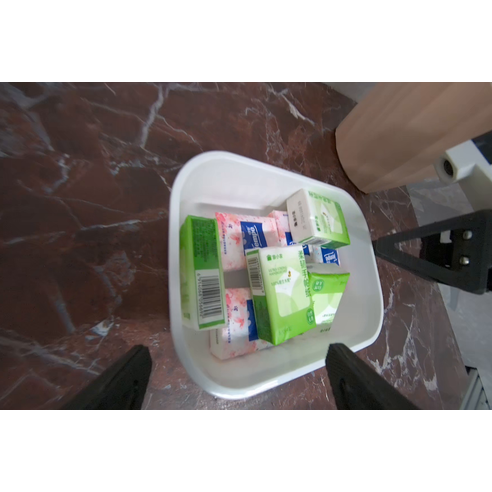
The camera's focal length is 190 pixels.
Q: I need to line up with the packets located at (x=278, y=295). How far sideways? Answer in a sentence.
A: The TCP must translate sideways to align with the packets located at (x=278, y=295), by 33mm to the right.
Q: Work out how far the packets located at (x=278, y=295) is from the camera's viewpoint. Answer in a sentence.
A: In this image, the depth of the packets located at (x=278, y=295) is roughly 155mm.
